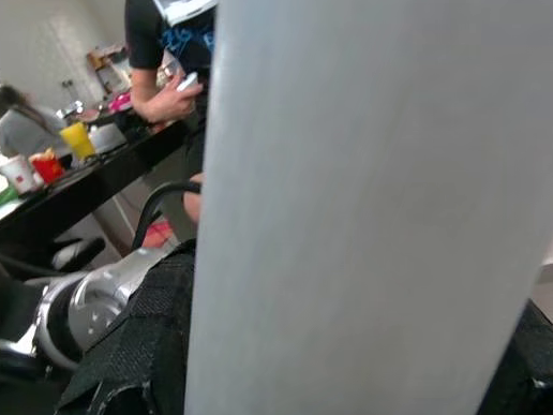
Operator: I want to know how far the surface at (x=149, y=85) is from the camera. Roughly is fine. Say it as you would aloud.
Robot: One hundred eight centimetres.
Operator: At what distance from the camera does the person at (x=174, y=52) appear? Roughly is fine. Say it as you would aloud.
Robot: One hundred four centimetres.
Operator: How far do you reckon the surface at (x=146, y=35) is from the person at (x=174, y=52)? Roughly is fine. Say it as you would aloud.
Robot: Eight centimetres.
